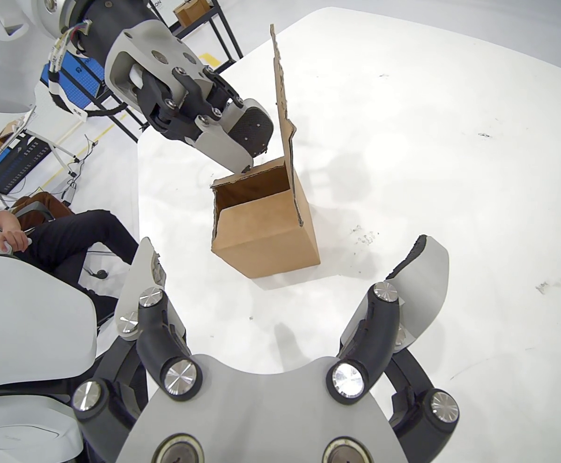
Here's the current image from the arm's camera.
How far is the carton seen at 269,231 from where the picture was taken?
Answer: It's 0.170 m away.
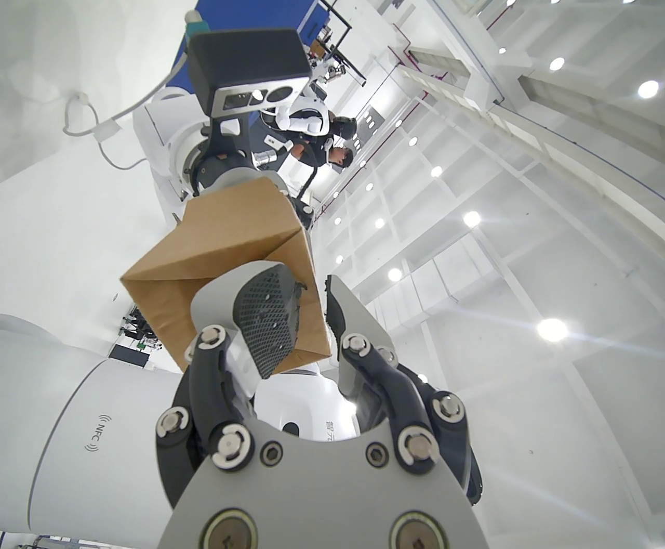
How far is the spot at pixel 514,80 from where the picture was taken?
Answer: It's 4.627 m away.
